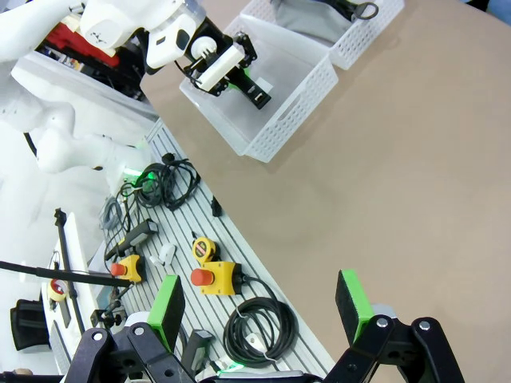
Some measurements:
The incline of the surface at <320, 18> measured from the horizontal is 85°.
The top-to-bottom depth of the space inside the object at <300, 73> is 7.3 centimeters.
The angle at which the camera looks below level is 51°.
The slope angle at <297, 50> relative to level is 80°.
